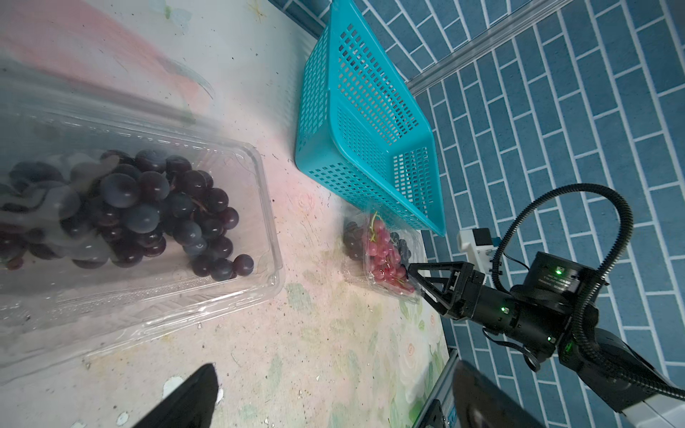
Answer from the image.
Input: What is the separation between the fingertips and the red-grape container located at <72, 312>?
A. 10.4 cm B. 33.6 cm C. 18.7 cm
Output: C
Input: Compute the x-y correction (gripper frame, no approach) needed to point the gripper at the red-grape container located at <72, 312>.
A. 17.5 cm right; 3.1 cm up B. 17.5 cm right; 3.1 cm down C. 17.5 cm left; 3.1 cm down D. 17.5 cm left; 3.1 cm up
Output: C
